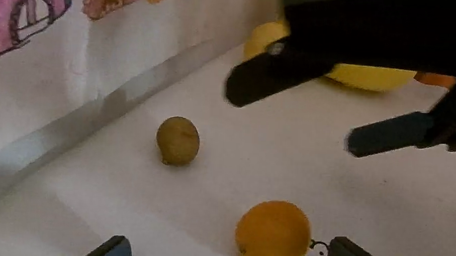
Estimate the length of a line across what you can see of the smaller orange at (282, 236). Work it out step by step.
Real size ≈ 3.5 cm
Endpoints: (235, 236), (310, 236)
Apparent size = 310 − 235 = 75 px
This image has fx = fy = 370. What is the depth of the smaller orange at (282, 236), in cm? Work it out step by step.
Distance from the camera = focal length × real size / apparent size = 370 × 3.5 / 75 = 17.3 cm
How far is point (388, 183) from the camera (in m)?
0.259
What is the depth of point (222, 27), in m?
0.338
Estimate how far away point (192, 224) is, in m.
0.187
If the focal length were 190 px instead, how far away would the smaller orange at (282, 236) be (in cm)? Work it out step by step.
Distance from the camera = focal length × real size / apparent size = 190 × 3.5 / 75 = 8.9 cm
